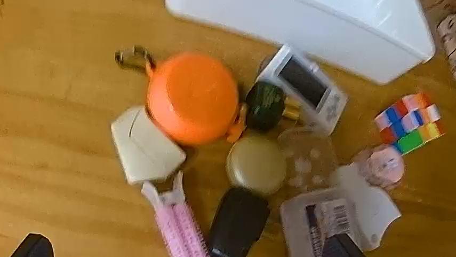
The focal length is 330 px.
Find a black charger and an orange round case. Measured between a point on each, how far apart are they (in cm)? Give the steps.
Black charger: pixel (237, 226), depth ≈ 23.7 cm
Orange round case: pixel (192, 98), depth ≈ 24.8 cm
Difference across the image ≈ 10.2 cm
Depth difference = 24.8 − 23.7 = 1.1 cm
Total distance = √(difference across the image² + depth difference²) = √(10.2² + 1.1²) = 10.3 cm
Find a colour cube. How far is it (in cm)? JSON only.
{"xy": [410, 123], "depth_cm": 28.3}
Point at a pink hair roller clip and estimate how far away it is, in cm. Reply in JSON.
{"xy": [188, 254], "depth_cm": 23.1}
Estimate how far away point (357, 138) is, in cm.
31.8
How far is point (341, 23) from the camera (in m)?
0.28
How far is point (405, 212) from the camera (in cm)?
29.7
